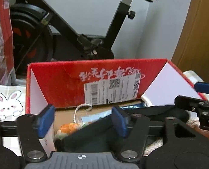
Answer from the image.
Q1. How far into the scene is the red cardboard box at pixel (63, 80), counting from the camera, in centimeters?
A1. 29.0 centimeters

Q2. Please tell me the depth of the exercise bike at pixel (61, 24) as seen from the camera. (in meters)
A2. 0.863 meters

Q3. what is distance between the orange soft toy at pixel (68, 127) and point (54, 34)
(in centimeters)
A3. 79.3 centimeters

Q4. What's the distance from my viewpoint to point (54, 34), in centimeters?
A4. 92.2 centimeters

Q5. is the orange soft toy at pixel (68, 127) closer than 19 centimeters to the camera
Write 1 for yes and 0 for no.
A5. 0

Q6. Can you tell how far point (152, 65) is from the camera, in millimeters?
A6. 350 millimeters

